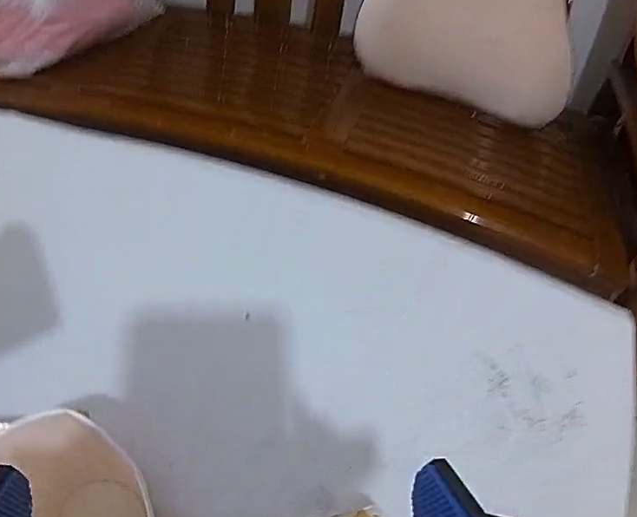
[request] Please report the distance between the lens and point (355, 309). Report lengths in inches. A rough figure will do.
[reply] 14 in
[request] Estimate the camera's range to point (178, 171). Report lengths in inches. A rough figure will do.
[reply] 17 in
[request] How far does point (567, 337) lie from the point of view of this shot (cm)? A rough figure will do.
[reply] 37 cm
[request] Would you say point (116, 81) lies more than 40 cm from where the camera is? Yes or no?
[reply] yes
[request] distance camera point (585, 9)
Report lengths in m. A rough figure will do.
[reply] 1.00 m
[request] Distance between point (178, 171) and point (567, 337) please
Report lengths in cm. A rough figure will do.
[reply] 33 cm
